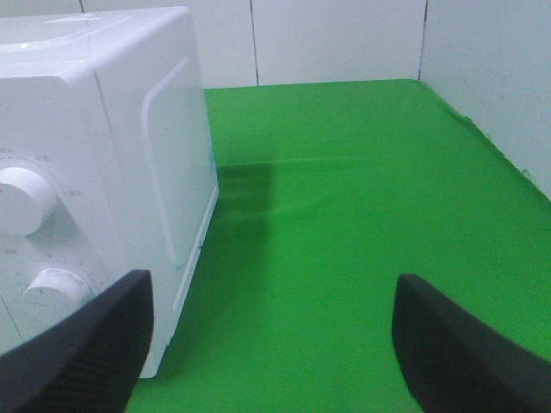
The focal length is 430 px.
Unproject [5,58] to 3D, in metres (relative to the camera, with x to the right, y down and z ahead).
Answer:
(-0.161, -0.079, 0.259)

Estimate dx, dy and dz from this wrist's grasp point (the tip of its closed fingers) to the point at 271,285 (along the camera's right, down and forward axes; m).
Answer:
(-0.005, 0.064, 0.310)

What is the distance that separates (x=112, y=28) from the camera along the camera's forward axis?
0.336 metres

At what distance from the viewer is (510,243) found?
0.473 m

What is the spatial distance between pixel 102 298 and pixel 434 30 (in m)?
0.948

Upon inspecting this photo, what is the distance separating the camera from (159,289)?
1.118 feet

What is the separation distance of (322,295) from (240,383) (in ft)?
0.385

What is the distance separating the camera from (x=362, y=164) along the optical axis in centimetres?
64.6

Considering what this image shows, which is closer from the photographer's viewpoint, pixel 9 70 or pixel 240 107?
pixel 9 70

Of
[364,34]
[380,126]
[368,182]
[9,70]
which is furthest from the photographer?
[364,34]

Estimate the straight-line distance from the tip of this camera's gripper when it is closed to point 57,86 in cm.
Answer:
17.4

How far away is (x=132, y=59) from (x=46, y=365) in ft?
0.846

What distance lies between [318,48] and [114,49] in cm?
74.5

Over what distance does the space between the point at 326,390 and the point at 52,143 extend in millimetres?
255

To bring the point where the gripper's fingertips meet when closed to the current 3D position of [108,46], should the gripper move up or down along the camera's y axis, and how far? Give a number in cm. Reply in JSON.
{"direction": "up", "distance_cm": 12.2}

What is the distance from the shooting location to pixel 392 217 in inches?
20.67

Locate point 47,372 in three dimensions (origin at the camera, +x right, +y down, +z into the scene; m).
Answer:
(-0.036, 0.028, 0.068)

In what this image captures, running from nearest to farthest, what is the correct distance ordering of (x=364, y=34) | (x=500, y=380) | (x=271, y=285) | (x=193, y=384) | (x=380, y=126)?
(x=500, y=380), (x=193, y=384), (x=271, y=285), (x=380, y=126), (x=364, y=34)

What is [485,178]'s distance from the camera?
594mm

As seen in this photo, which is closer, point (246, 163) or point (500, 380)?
point (500, 380)

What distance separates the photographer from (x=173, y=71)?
382 mm

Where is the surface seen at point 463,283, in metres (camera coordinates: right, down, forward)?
(0.182, 0.090, 0.421)

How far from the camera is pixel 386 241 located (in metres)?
0.484

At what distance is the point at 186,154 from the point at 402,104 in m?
0.571

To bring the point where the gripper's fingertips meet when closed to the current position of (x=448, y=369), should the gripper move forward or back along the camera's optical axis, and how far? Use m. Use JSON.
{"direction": "back", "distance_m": 0.030}

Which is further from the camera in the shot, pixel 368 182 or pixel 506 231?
pixel 368 182

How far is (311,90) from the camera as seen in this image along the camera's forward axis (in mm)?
973
